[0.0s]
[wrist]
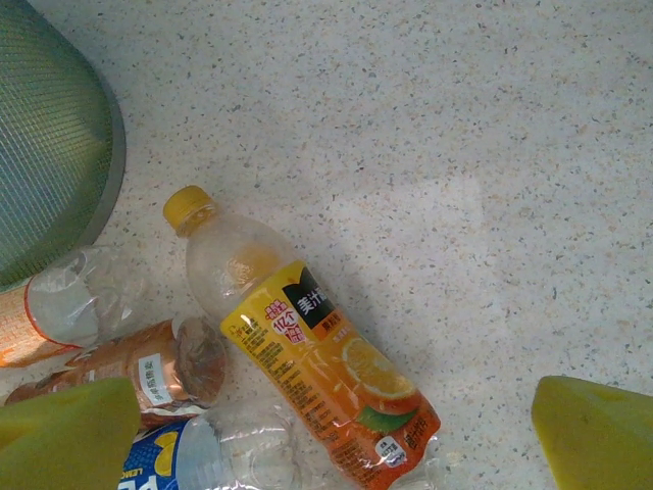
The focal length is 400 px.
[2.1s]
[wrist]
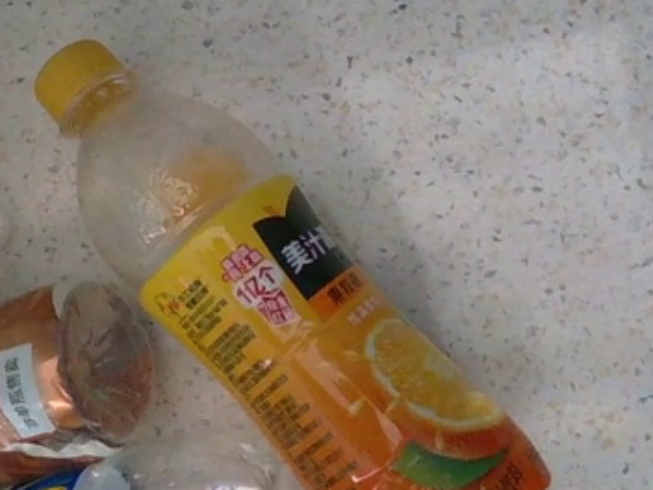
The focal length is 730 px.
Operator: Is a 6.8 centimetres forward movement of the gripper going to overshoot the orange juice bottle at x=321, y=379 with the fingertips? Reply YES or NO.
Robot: NO
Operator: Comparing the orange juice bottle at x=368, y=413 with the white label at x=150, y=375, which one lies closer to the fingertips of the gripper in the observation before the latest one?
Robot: the orange juice bottle
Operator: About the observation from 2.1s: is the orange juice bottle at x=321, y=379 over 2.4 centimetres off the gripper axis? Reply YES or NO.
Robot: YES
